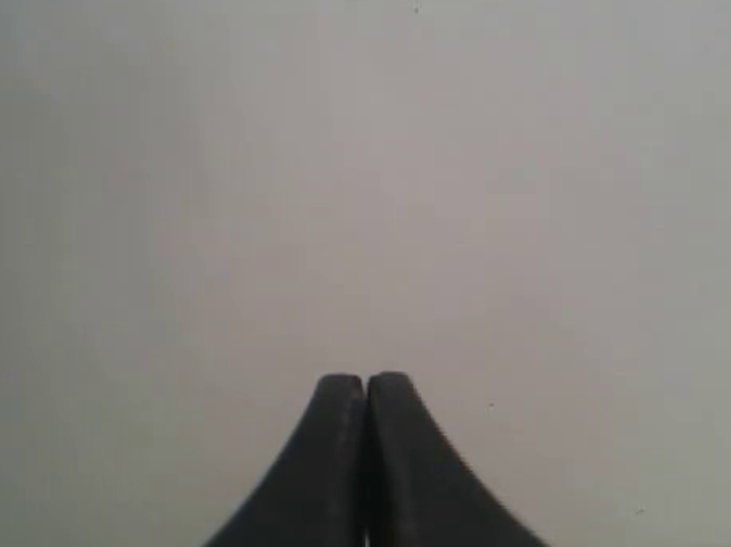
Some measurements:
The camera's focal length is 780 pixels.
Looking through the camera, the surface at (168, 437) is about 75.1 cm away.
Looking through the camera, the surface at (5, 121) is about 68.6 cm away.
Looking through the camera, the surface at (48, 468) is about 78.0 cm away.
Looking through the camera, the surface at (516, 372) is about 68.2 cm away.
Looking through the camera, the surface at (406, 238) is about 66.1 cm away.
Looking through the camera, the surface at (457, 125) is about 62.4 cm away.
